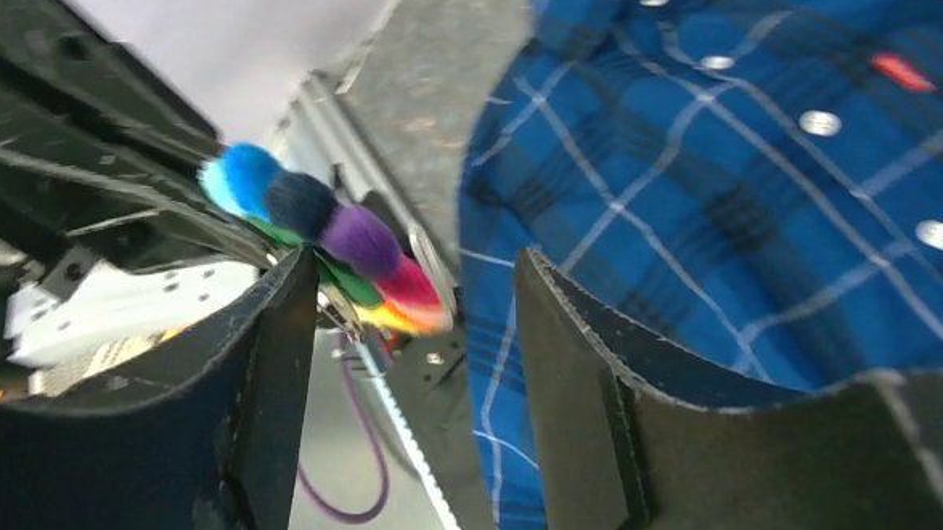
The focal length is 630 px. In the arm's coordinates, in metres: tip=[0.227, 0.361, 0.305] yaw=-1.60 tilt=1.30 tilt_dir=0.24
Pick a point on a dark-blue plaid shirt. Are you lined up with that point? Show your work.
Dark-blue plaid shirt: pixel (709, 135)
Spot straight below the gripper: (776, 325)
Gap right in the image ≈ -0.015 m
Gap up in the image ≈ 0.110 m
Image right, in the arm's axes = (cos(yaw), sin(yaw)) = (cos(-1.60), sin(-1.60)) = (-0.029, -1.000)
Image up, in the arm's axes = (-sin(yaw), cos(yaw)) = (1.000, -0.029)
Move = gap right × image right + gap up × image up = -0.015 × (-0.029, -1.000) + 0.110 × (1.000, -0.029) = (0.110, 0.012) m
New position = tip + move = (0.227, 0.361) + (0.110, 0.012) = (0.337, 0.373) m
Distance to move = √(0.110² + 0.012²) = 0.111 m
Lined up (within 0.02 m)? 0.111 ≥ 0.02, so no
